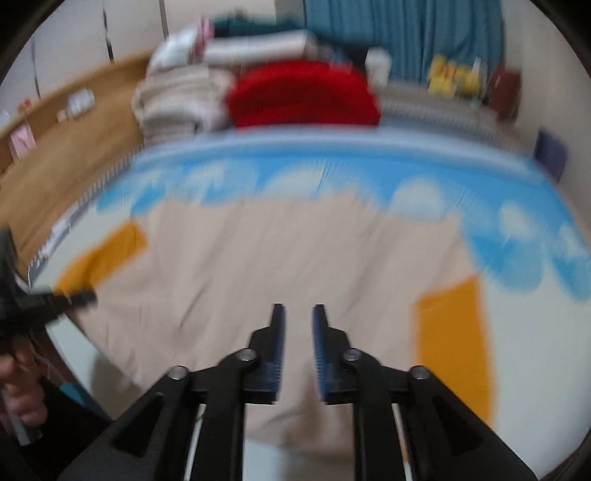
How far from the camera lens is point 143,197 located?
59.8 cm

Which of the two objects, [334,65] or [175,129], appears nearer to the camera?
[334,65]

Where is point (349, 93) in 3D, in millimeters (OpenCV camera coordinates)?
(183, -539, 629)

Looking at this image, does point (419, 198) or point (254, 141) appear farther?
point (254, 141)

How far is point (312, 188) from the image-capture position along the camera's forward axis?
1.639 ft

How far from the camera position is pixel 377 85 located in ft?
3.122

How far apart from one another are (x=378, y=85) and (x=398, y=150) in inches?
26.66

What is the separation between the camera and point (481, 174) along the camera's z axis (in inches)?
21.04

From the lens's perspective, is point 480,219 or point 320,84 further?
point 320,84

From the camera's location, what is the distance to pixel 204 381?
0.223 ft

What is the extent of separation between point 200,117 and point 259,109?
0.248 m

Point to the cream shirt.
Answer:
(280, 259)

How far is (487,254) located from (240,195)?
0.563 metres

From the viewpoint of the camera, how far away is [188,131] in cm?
82.3

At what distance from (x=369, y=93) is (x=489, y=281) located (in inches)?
28.44

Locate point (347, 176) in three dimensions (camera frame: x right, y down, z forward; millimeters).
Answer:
(127, -184, 535)

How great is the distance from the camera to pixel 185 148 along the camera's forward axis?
30.04 inches

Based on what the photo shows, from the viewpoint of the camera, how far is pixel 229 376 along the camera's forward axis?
6.7 cm
